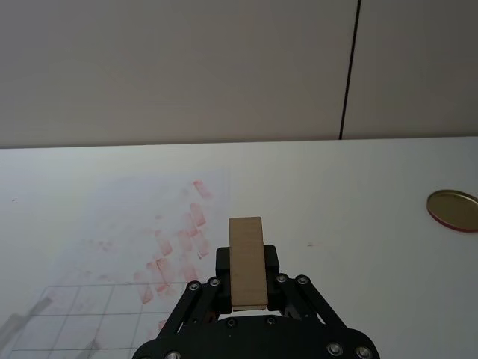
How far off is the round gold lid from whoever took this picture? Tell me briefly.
The camera is separated from the round gold lid by 35.4cm.

